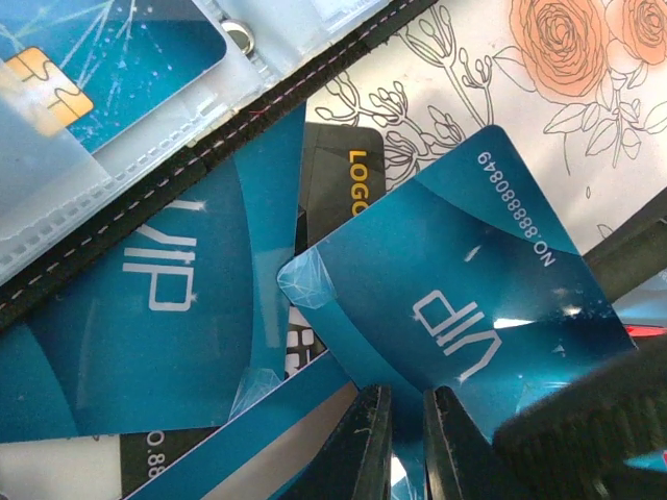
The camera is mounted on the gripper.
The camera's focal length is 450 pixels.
Question: Suppose the planner mirrors the frame horizontally. Which side, right or left, holds the blue VIP card at column 129, row 47?
Answer: right

Question: In the camera image, the black card at column 344, row 166 is absent from which side of the blue VIP card at column 129, row 47: left or right?
Answer: left

